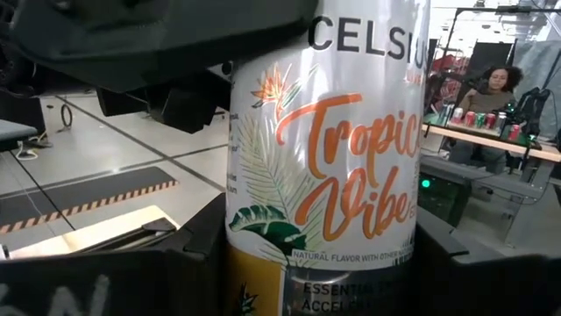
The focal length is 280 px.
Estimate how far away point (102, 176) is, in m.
2.580
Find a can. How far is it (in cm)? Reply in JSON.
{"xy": [470, 115], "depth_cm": 232.5}
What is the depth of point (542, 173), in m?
1.951
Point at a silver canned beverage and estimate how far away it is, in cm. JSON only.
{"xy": [326, 109], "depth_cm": 6.8}
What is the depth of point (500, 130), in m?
2.153
